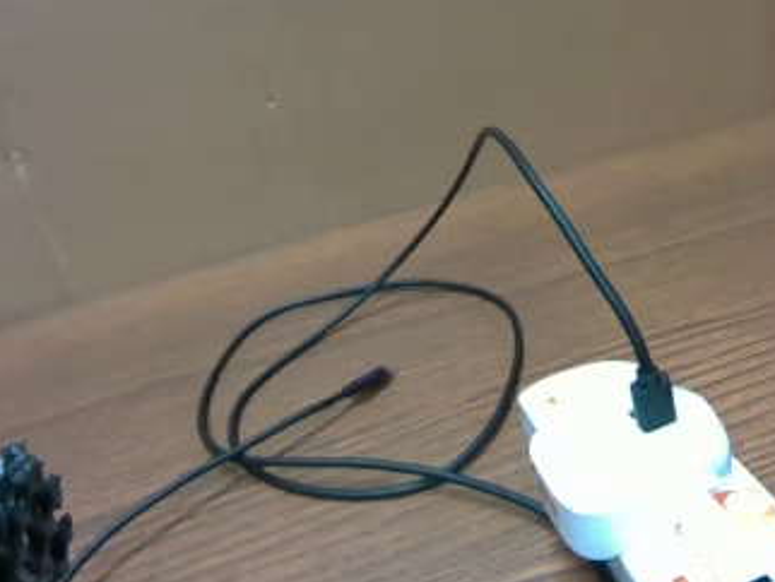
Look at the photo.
Q: Is the white adapter at (663, 511) on the left or right of the gripper as seen in the photo?
A: The white adapter at (663, 511)? right.
Q: find the forward offset of the white adapter at (663, 511) from the fingertips along the gripper's axis
A: It's 130 mm.
